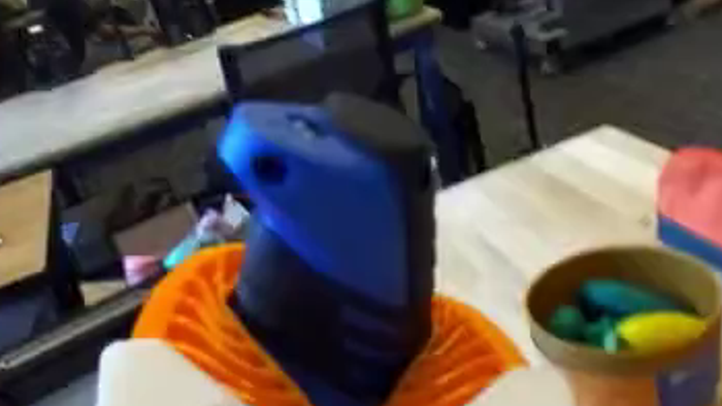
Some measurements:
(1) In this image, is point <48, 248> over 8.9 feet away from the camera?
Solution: No.
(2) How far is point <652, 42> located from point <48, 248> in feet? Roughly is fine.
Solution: 12
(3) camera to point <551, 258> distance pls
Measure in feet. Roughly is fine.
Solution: 3
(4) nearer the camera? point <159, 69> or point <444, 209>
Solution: point <444, 209>
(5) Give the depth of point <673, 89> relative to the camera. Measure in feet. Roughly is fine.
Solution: 12
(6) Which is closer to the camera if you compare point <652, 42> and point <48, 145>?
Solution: point <48, 145>
